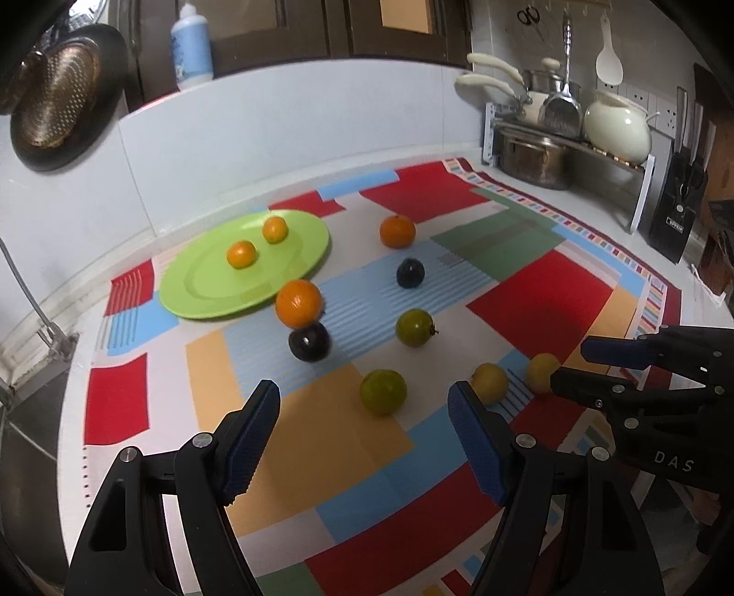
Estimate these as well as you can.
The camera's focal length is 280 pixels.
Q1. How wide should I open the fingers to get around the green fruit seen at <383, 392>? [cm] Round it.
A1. About 3 centimetres

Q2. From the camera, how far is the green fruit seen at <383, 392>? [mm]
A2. About 162 millimetres

